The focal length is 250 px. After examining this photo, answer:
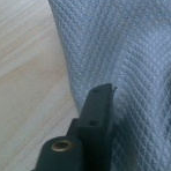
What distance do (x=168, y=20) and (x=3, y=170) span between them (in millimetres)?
102

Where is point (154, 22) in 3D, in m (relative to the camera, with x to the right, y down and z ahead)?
(0.032, -0.029, 0.113)

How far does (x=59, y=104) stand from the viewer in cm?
12.6

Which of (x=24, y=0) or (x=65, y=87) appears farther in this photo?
(x=24, y=0)

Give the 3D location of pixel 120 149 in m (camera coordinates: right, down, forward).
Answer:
(0.013, 0.023, 0.090)

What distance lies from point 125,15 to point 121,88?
0.037m

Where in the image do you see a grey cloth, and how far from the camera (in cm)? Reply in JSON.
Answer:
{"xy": [132, 49], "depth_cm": 10.7}

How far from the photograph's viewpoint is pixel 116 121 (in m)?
0.095

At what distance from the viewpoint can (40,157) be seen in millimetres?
67

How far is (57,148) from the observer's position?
0.070 meters

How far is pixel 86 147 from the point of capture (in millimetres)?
73

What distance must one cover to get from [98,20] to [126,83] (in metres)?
0.035

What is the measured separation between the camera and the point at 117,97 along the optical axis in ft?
0.326

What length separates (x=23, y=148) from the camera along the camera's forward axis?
120mm

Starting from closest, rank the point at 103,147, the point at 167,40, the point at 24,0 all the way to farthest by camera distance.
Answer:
the point at 103,147 → the point at 167,40 → the point at 24,0

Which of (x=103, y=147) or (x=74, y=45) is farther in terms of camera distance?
(x=74, y=45)

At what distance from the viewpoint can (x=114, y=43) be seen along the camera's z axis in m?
0.113
